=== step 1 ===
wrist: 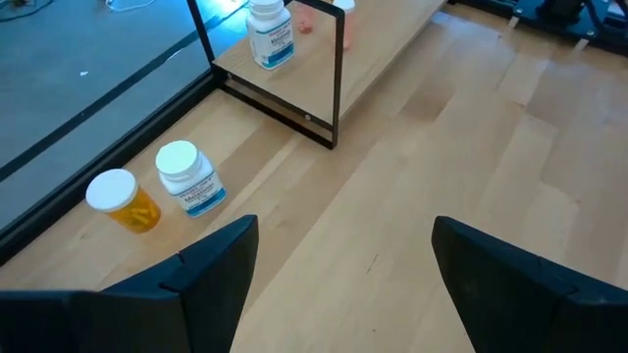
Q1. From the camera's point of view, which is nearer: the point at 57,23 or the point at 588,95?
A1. The point at 588,95.

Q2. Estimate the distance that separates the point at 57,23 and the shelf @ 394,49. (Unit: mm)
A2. ~2386 millimeters.

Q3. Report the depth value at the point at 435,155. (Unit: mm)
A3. ~397 millimeters.

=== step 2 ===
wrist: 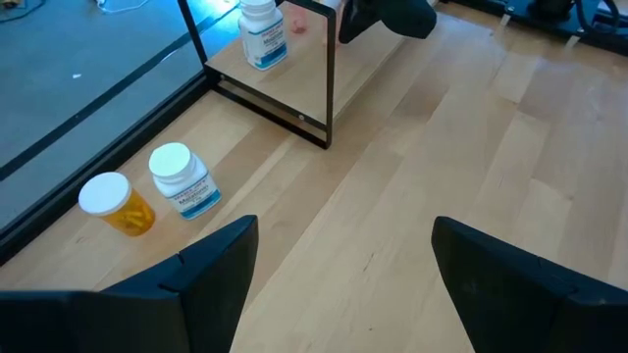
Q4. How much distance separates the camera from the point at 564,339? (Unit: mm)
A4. ~56 millimeters.

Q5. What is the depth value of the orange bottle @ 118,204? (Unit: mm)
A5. ~294 millimeters.

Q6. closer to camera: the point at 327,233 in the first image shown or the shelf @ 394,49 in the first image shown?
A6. The point at 327,233 in the first image shown.

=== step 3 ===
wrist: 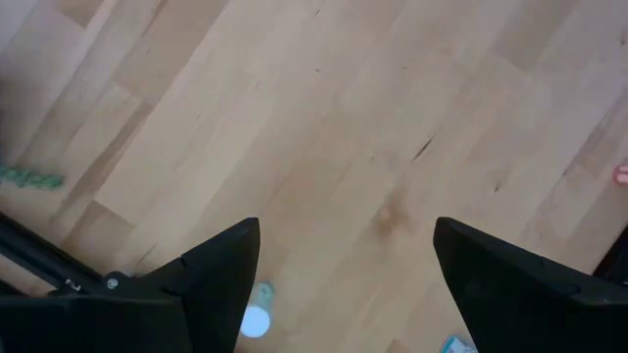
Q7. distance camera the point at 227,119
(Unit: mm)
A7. ~310 millimeters.

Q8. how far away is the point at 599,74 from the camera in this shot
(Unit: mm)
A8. ~327 millimeters.

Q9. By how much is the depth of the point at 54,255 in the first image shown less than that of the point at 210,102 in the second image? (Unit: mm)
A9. 112 millimeters.

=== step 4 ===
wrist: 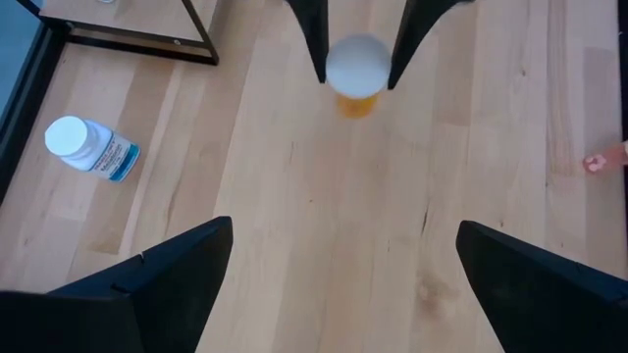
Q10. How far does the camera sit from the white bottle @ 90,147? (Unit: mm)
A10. ~302 millimeters.

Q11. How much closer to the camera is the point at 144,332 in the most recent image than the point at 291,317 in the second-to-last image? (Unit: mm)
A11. 261 millimeters.

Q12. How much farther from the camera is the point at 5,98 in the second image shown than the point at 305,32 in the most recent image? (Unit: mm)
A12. 1393 millimeters.

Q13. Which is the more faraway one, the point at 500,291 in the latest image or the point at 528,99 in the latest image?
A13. The point at 528,99 in the latest image.

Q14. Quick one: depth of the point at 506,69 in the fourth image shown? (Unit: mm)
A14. ~403 millimeters.

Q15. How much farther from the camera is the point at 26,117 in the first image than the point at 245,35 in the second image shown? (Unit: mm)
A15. 1150 millimeters.

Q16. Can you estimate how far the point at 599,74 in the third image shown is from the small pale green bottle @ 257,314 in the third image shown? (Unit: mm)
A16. ~412 millimeters.

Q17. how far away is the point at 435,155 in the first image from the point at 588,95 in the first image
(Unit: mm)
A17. ~259 millimeters.

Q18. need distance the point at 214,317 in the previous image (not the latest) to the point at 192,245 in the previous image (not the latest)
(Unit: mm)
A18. ~263 millimeters.

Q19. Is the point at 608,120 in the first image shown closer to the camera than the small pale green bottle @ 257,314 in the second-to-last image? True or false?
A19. False.

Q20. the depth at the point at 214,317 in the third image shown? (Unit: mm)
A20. ~73 millimeters.

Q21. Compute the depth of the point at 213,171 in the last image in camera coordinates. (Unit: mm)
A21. ~372 millimeters.

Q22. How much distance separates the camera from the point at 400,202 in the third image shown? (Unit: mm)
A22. ~323 millimeters.

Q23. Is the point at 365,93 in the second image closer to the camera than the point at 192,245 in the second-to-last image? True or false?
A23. False.

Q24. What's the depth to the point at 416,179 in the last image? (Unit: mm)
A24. ~372 millimeters.

